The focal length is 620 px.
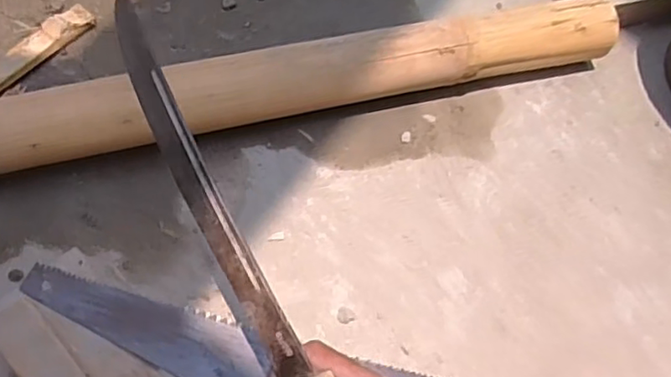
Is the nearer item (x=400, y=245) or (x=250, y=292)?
(x=250, y=292)

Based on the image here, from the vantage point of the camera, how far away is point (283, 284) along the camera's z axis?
0.561 m

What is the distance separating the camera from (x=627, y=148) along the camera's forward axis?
69.5 cm

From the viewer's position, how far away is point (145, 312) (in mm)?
512

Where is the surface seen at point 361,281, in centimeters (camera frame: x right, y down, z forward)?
(2.0, 8.5, 58.1)

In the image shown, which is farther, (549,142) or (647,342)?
(549,142)

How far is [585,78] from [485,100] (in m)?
0.121

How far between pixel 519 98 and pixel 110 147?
43.1cm

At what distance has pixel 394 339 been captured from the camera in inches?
22.12

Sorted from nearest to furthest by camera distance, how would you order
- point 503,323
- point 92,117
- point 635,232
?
point 92,117 < point 503,323 < point 635,232

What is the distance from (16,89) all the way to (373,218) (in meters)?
0.380

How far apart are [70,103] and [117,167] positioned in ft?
0.258

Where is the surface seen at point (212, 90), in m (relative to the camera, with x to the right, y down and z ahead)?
(-0.117, -0.092, 0.566)

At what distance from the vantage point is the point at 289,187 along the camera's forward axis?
60.3 centimetres

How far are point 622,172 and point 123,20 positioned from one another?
1.687 ft

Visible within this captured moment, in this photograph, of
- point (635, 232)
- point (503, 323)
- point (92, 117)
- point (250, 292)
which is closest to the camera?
point (250, 292)

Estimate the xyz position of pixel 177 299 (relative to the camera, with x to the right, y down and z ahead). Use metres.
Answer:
(-0.140, 0.098, 0.527)

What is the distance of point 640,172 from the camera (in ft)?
2.242

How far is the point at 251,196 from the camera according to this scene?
588mm

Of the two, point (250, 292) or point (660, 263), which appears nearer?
point (250, 292)

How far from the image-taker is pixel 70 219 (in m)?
0.543

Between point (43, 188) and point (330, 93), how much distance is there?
29.2 cm

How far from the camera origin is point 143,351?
49.8 cm
